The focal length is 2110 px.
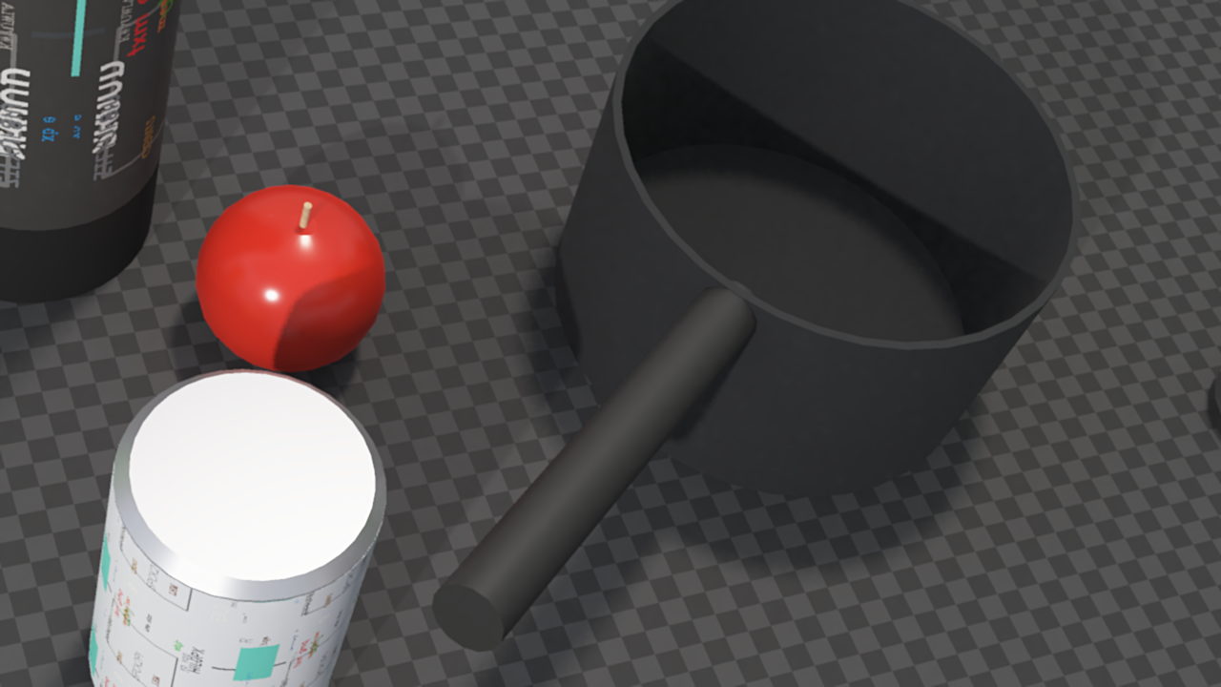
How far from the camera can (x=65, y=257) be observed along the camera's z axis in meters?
0.704

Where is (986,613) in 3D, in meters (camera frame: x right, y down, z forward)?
(0.133, 0.095, 0.745)

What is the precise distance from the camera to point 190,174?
0.769 metres

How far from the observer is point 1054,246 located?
0.745 meters

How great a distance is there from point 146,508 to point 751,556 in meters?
0.247

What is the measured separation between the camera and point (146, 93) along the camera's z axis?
665mm

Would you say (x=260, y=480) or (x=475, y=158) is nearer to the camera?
(x=260, y=480)

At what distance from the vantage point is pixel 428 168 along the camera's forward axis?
0.800m

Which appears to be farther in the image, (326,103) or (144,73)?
(326,103)

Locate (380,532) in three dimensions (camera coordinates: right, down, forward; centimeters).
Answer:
(-7.6, 6.3, 70.1)

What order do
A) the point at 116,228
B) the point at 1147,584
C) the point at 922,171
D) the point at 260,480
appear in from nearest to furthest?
the point at 260,480 < the point at 116,228 < the point at 1147,584 < the point at 922,171

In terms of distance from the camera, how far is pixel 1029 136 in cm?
77.0

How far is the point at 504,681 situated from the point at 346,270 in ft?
0.470

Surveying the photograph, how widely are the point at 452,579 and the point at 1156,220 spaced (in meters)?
0.441

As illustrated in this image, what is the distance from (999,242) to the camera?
2.602 ft

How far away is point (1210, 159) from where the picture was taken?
918 mm

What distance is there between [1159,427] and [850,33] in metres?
0.194
